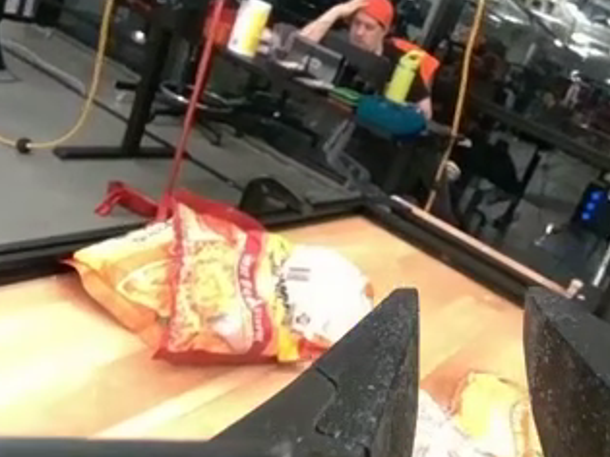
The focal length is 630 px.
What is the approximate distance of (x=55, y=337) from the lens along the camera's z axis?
0.428 m

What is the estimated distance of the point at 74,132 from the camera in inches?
124.17

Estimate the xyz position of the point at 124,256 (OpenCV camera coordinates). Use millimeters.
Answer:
(-127, 20, 482)

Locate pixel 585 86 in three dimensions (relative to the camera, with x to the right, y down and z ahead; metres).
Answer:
(1.560, -0.793, 3.264)

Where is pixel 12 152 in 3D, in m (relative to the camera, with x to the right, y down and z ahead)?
(-1.170, -0.316, 2.761)

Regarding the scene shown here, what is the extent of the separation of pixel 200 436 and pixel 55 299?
152 millimetres

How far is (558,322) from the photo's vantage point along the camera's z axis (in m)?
0.085

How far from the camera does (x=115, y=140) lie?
10.660 ft

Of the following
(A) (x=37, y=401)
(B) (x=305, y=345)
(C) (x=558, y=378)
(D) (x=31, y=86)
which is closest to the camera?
(C) (x=558, y=378)

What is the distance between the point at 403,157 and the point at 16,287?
211.5 cm

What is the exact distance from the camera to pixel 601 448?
2.68 inches

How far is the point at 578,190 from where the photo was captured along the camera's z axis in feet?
11.490

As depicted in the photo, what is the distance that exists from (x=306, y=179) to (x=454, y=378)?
3246mm

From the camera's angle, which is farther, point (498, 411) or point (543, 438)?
point (498, 411)

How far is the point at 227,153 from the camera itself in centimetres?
372.2

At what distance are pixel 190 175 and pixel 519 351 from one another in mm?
2708

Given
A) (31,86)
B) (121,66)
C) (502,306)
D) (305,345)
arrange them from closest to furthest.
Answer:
(305,345)
(502,306)
(31,86)
(121,66)

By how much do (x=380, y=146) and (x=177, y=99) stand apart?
149.2cm

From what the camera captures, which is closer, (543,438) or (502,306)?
(543,438)

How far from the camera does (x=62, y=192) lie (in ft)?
8.491

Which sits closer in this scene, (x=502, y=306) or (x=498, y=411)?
(x=498, y=411)

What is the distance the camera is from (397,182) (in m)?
2.526

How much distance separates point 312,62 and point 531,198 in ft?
6.165
